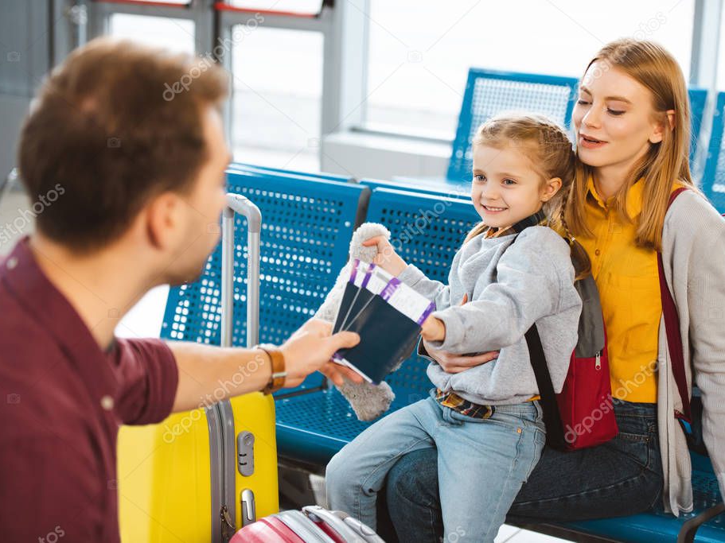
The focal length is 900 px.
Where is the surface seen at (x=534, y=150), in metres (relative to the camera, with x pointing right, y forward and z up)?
(0.38, 1.99, 0.27)

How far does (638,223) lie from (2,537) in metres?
1.46

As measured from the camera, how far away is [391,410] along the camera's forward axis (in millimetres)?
2636

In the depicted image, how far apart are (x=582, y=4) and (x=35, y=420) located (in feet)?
18.0

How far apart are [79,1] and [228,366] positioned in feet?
23.5

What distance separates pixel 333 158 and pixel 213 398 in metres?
5.16

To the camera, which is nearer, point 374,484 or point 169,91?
point 169,91

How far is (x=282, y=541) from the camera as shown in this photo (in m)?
1.84

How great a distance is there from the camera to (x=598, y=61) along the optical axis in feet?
6.80

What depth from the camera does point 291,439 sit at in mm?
2465

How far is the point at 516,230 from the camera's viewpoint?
2016mm

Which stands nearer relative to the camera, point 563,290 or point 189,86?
point 189,86

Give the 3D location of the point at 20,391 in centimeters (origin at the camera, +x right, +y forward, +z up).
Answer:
(-42, 110, -15)

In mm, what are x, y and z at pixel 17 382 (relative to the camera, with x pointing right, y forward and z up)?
(-420, 1102, -135)

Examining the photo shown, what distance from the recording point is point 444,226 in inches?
100

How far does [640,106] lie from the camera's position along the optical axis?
6.63 feet

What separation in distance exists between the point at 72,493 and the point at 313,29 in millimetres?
6132

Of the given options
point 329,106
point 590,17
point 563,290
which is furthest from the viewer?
point 329,106

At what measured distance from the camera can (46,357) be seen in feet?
3.71

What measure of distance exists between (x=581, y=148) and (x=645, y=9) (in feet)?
13.4

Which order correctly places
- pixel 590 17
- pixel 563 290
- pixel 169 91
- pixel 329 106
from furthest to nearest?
pixel 329 106 → pixel 590 17 → pixel 563 290 → pixel 169 91

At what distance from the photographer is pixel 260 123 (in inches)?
300
